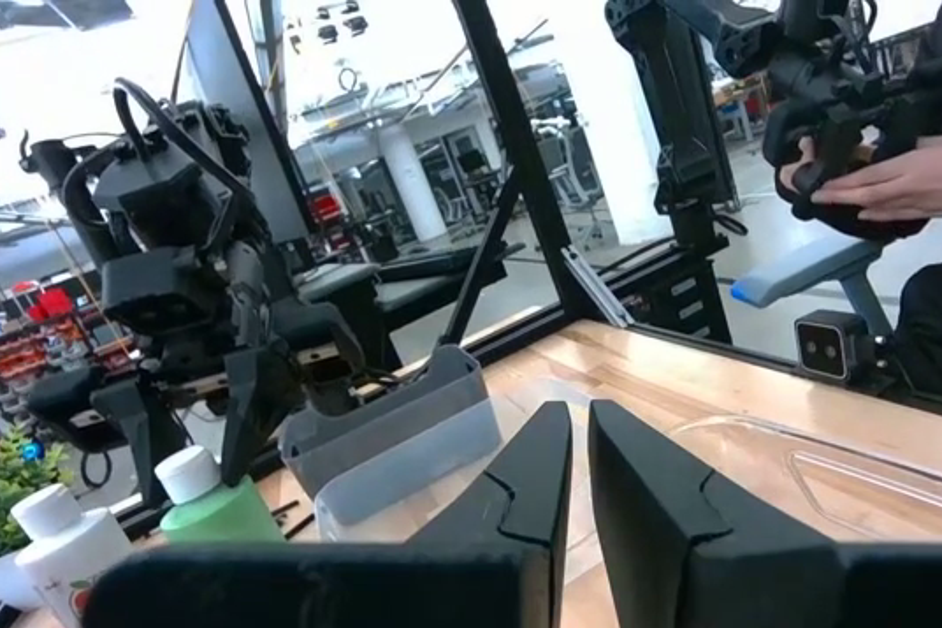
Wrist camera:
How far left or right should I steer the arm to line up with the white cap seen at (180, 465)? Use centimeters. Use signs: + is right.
-20.4
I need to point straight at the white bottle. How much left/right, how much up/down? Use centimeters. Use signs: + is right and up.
[-32.2, -23.2]
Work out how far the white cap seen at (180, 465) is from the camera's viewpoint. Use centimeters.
31.5
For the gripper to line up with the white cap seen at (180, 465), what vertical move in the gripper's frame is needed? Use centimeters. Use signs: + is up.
-12.7
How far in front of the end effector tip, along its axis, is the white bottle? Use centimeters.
20.7
